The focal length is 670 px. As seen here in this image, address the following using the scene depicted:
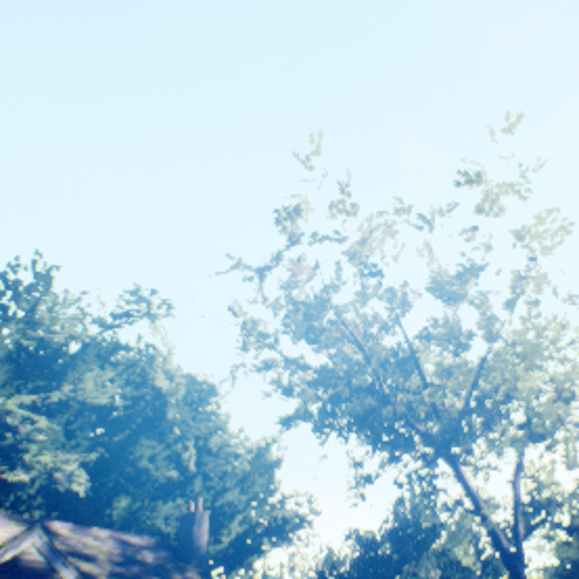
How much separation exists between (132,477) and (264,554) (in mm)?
18456

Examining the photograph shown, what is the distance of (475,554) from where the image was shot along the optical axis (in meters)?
76.8

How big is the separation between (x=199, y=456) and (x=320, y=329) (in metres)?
34.4

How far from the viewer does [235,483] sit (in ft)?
196

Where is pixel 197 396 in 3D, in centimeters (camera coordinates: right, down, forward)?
(-682, 877, 5429)

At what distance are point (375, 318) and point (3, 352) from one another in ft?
146

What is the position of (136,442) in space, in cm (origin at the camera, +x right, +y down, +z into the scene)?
(-1170, 1255, 5555)

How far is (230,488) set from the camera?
191 ft

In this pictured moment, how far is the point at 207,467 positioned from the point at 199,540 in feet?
98.6

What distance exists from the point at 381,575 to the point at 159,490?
30.6 meters

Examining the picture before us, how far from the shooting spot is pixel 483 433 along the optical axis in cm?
3190

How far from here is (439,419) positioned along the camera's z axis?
82.0 feet

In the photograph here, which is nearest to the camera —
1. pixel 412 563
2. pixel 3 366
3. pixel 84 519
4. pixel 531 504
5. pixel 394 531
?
pixel 531 504

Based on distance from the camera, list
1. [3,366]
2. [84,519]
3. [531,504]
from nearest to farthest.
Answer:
[531,504] → [3,366] → [84,519]

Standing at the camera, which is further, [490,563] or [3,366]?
[490,563]

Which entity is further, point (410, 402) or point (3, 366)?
point (3, 366)

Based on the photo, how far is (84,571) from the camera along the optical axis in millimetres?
20999

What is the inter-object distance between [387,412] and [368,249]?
678cm

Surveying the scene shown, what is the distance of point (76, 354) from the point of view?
49.4 m

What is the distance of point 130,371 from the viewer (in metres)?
55.2

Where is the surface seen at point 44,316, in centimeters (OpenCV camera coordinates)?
(-1610, 214, 4797)

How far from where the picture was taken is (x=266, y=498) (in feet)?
203

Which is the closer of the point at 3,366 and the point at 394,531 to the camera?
the point at 3,366
